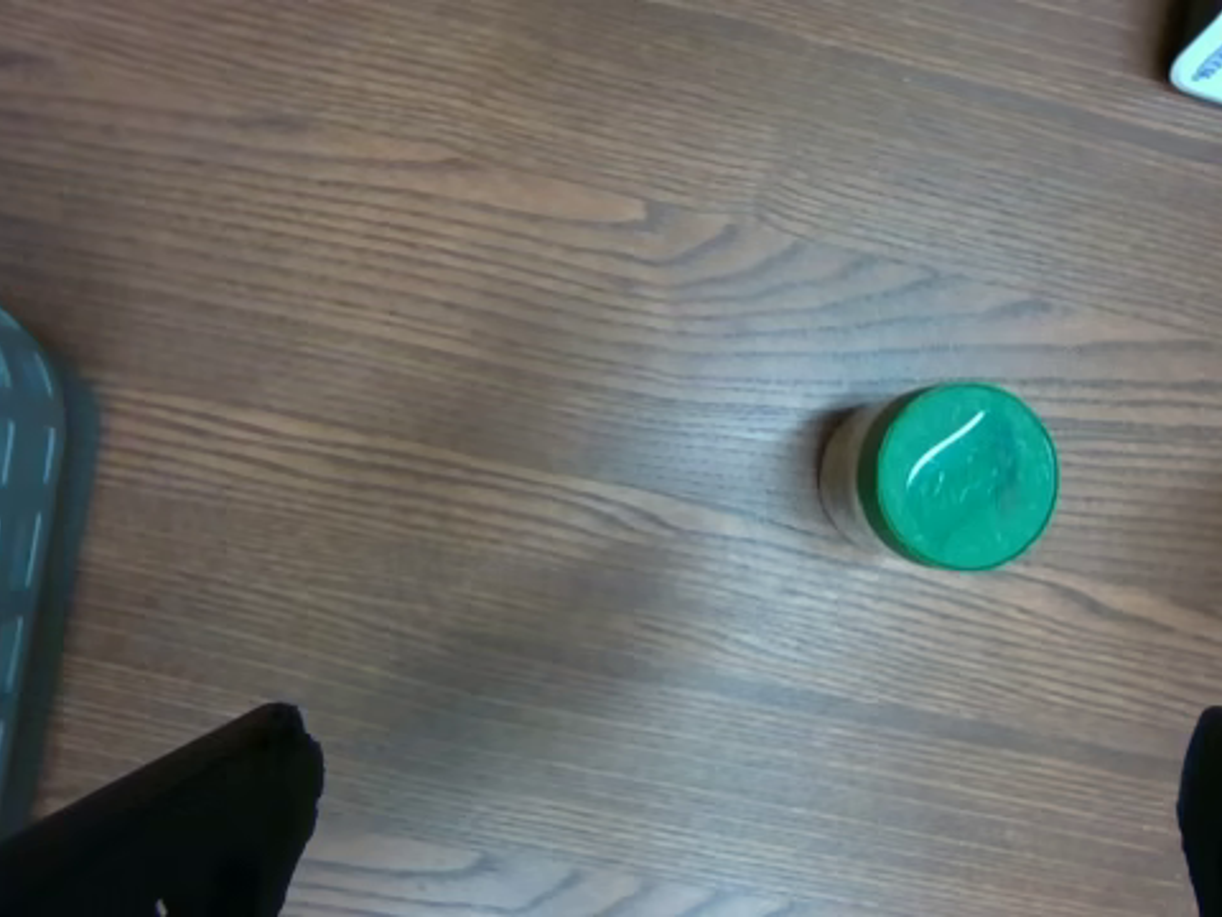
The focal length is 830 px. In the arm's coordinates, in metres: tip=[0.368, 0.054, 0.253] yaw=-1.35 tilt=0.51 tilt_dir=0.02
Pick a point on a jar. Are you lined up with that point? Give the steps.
Jar: at (938, 475)
Spot straight below the gripper: (646, 565)
Error right in the picture ≈ 0.096 m
Error up in the picture ≈ 0.038 m
Picture right, in the arm's axes = (cos(yaw), sin(yaw)) = (cos(-1.35), sin(-1.35)) = (0.219, -0.976)
Picture up, in the arm's axes = (-sin(yaw), cos(yaw)) = (0.976, 0.219)
Move = error right × picture right + error up × picture up = 0.096 × (0.219, -0.976) + 0.038 × (0.976, 0.219) = (0.058, -0.085) m
New position = tip + move = (0.368, 0.054) + (0.058, -0.085) = (0.426, -0.031) m
Length of the move = √(0.058² + (-0.085)²) = 0.103 m
Lined up (within 0.02 m)? 0.103 ≥ 0.02, so no
